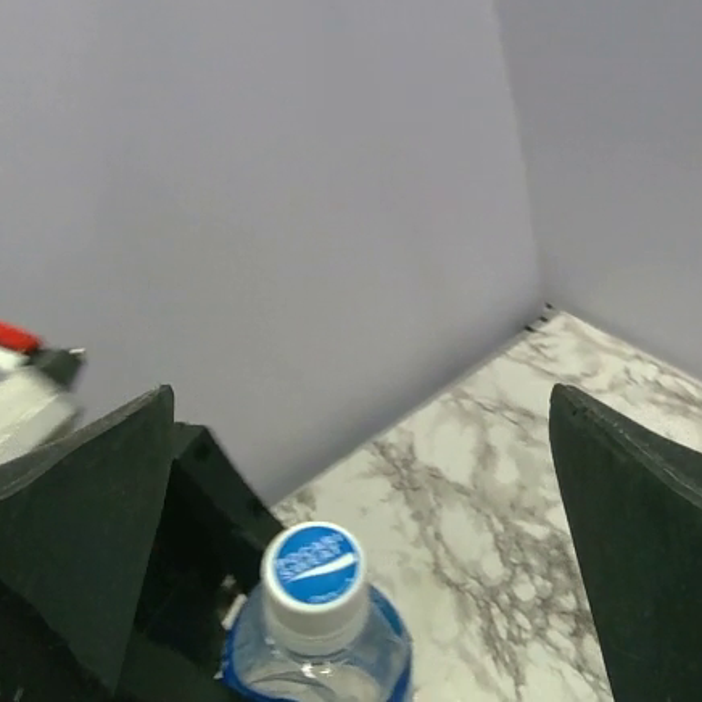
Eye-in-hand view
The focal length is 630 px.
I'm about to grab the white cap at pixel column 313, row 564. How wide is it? about 1.1 in
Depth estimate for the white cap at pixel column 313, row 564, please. about 7.2 in
